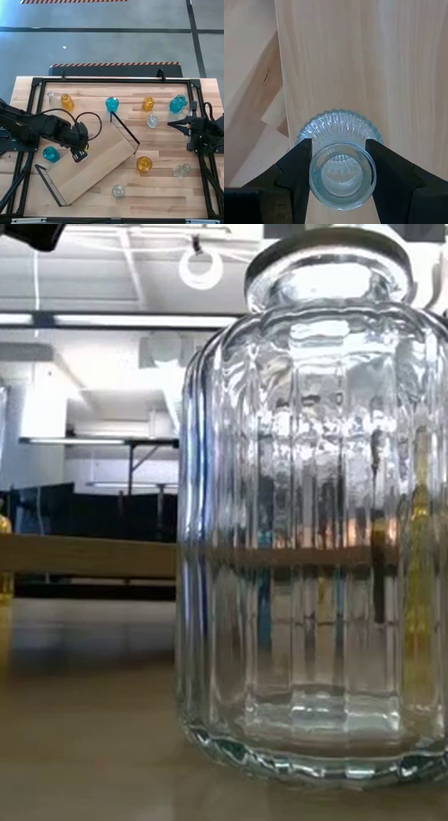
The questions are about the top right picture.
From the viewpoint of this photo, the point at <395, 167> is 0.07 m away.
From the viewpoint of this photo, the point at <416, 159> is 0.24 m away.
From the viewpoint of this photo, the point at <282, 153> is 0.26 m away.
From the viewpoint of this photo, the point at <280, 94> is 0.25 m away.
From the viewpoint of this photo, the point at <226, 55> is 0.24 m away.
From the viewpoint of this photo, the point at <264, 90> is 0.25 m away.
